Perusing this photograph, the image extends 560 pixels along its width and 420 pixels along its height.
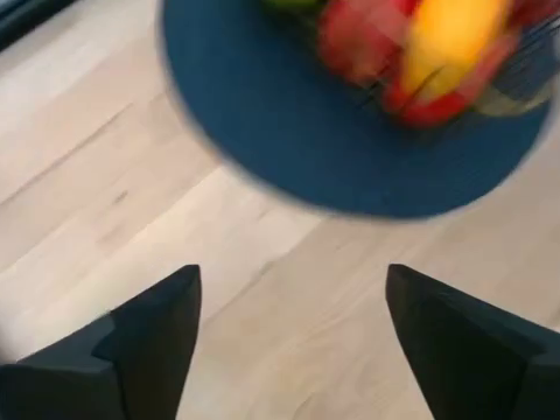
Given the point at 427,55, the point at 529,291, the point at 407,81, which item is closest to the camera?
the point at 427,55

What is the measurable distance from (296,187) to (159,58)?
0.553 ft

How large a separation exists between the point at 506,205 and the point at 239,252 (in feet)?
0.776

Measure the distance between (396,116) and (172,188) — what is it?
0.648 ft

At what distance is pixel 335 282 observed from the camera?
0.309 m

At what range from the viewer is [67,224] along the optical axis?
296mm

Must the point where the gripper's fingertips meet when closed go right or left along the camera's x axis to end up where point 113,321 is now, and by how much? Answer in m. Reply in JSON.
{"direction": "left", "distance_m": 0.035}

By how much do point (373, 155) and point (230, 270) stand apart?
15.7 cm

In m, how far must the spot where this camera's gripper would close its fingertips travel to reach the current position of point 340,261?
0.209

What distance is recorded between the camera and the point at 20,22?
1.034ft

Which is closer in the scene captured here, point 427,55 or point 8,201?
point 427,55

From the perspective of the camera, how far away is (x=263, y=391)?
28.7cm

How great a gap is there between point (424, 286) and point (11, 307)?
31.3cm

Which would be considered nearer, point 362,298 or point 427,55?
point 427,55

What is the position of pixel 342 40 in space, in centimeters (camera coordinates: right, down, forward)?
(4.7, -12.8, 28.8)

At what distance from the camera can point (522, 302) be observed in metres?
0.322

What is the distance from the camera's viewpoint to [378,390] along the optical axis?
0.971 ft

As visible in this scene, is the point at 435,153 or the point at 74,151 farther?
the point at 435,153

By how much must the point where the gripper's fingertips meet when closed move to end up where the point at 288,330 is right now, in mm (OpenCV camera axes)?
(2, 75, 188)

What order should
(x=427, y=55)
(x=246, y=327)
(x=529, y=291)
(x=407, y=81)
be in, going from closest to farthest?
(x=427, y=55), (x=407, y=81), (x=246, y=327), (x=529, y=291)

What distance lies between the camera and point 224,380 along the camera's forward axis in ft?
0.936

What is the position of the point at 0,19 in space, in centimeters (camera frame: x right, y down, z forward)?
(-24.0, -16.4, 31.0)

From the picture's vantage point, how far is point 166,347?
7.2 centimetres

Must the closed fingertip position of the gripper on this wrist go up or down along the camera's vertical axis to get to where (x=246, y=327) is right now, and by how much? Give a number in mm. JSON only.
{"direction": "down", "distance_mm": 72}

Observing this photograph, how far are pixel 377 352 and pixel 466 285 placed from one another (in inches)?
3.72

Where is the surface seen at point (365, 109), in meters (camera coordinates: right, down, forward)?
(0.076, -0.090, 0.341)

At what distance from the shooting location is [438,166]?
0.337 meters
